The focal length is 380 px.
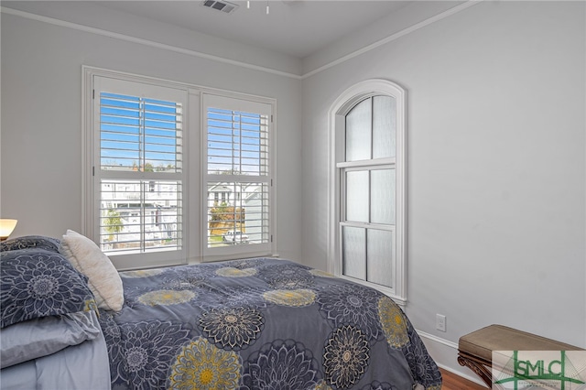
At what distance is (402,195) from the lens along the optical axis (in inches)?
124

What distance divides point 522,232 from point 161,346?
2.21 m

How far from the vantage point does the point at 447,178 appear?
2.85 m

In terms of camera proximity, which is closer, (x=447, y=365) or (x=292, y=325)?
(x=292, y=325)

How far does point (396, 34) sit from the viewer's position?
325 cm

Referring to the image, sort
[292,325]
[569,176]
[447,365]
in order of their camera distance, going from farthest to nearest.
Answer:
[447,365]
[569,176]
[292,325]

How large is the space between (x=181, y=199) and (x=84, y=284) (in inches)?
82.7

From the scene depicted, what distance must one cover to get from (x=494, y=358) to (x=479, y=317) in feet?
2.21

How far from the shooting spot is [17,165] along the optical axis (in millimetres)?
2852

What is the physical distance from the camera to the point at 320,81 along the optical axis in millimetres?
4113

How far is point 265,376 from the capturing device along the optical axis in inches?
61.4

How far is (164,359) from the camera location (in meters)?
1.43

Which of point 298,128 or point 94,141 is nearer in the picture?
point 94,141

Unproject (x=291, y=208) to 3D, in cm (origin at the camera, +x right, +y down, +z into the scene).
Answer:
(-2, 15, 429)

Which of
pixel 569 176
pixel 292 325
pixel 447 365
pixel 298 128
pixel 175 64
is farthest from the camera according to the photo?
pixel 298 128

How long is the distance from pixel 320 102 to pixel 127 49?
1.92m

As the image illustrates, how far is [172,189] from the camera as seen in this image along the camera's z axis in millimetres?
3521

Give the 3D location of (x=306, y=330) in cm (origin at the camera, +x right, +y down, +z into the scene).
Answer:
(6, 61, 171)

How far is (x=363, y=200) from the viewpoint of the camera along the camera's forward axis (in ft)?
12.0

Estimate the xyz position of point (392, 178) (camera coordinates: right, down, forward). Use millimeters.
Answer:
(875, -149, 3354)

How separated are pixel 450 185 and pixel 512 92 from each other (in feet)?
2.41

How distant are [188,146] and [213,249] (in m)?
1.03

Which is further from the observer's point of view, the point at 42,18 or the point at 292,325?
the point at 42,18
